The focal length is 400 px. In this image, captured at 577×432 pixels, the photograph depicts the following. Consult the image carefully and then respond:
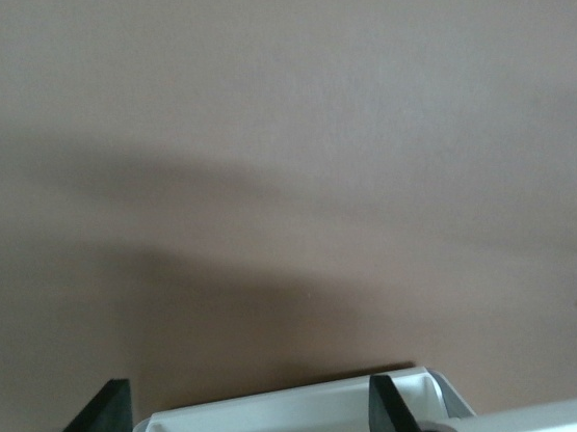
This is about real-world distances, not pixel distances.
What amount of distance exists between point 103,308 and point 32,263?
0.217 ft

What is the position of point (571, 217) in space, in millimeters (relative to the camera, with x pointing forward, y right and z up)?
(361, 250, -2)

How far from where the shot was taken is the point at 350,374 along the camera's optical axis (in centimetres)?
36.9

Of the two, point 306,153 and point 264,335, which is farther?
point 264,335

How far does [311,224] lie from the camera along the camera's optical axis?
335 mm

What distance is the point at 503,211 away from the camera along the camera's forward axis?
0.352m

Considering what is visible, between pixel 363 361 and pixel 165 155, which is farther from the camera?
pixel 363 361

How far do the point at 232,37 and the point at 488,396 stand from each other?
39.9cm

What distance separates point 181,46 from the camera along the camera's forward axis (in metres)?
0.295

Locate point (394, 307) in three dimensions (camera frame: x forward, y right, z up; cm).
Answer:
(35.9, 9.4, -8.2)

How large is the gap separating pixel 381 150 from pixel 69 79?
24.1cm

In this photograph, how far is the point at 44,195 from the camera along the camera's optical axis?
0.305 meters

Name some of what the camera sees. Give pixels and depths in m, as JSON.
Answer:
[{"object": "drawer", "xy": [284, 426], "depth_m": 0.345}]

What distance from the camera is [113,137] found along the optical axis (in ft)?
0.993

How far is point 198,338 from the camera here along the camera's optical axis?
344mm

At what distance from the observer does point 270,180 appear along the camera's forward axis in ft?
1.061

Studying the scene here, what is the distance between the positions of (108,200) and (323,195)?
171 millimetres

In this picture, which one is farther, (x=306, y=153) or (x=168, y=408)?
(x=168, y=408)
